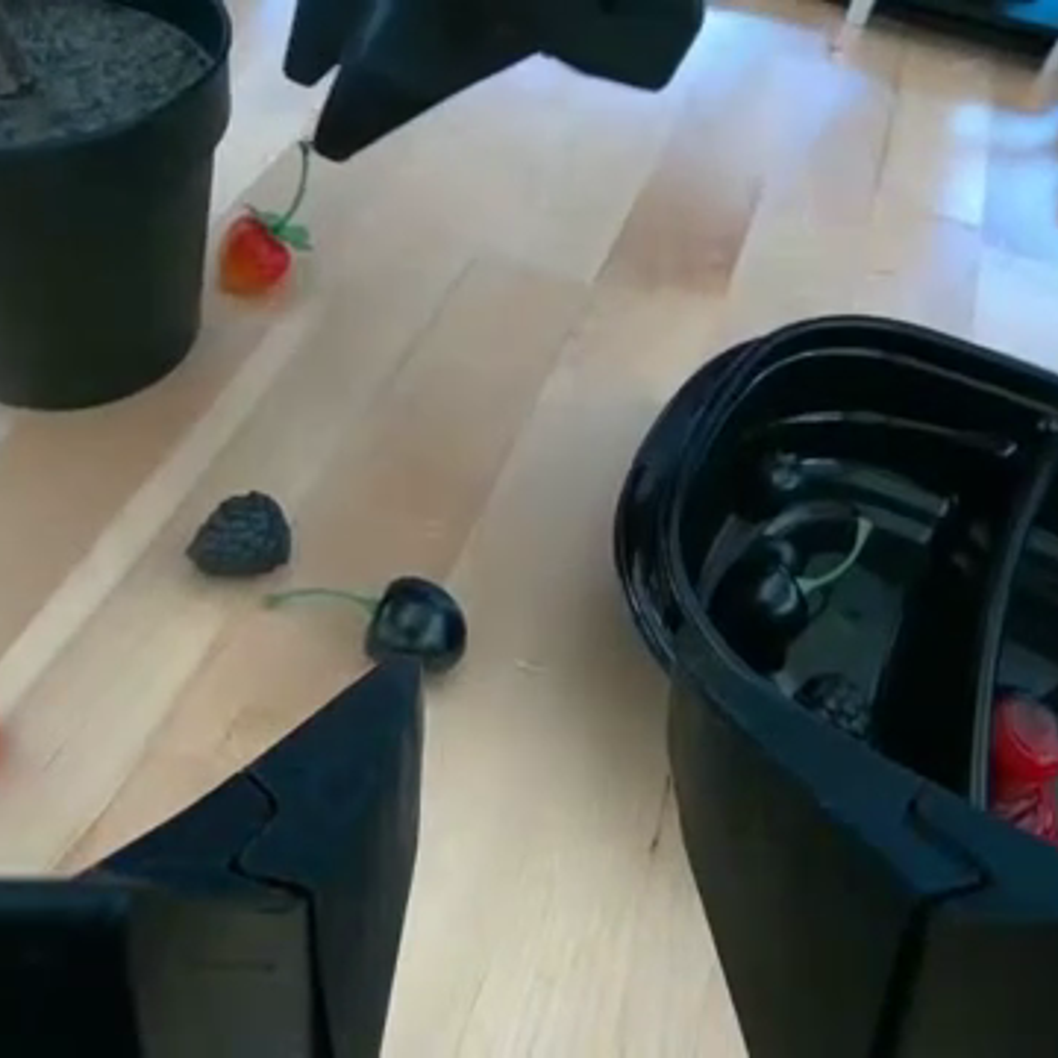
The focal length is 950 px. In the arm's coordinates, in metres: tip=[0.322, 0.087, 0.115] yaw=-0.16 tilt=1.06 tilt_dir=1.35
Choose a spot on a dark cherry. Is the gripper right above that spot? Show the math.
Dark cherry: at (418, 621)
Spot straight below the gripper: (439, 998)
Gap right in the picture ~ -0.008 m
Gap up in the picture ~ 0.082 m
Picture right, in the arm's axes = (cos(yaw), sin(yaw)) = (cos(-0.16), sin(-0.16)) = (0.987, -0.159)
Picture up, in the arm's axes = (-sin(yaw), cos(yaw)) = (0.159, 0.987)
Move = gap right * picture right + gap up * picture up = -0.008 * (0.987, -0.159) + 0.082 * (0.159, 0.987) = (0.005, 0.082) m
Target = tip + move = (0.322, 0.087) + (0.005, 0.082) = (0.327, 0.169) m
Length of the move = sqrt(0.005**2 + 0.082**2) = 0.082 m
Lined up (within 0.02 m)? 0.082 >= 0.02, so no
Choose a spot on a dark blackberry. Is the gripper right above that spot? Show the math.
Dark blackberry: at (239, 530)
Spot straight below the gripper: (439, 998)
Gap right in the picture ~ -0.056 m
Gap up in the picture ~ 0.109 m
Picture right, in the arm's axes = (cos(yaw), sin(yaw)) = (cos(-0.16), sin(-0.16)) = (0.987, -0.159)
Picture up, in the arm's axes = (-sin(yaw), cos(yaw)) = (0.159, 0.987)
Move = gap right * picture right + gap up * picture up = -0.056 * (0.987, -0.159) + 0.109 * (0.159, 0.987) = (-0.038, 0.116) m
Target = tip + move = (0.322, 0.087) + (-0.038, 0.116) = (0.284, 0.203) m
Length of the move = sqrt((-0.038)**2 + 0.116**2) = 0.122 m
Lined up (within 0.02 m)? 0.122 >= 0.02, so no
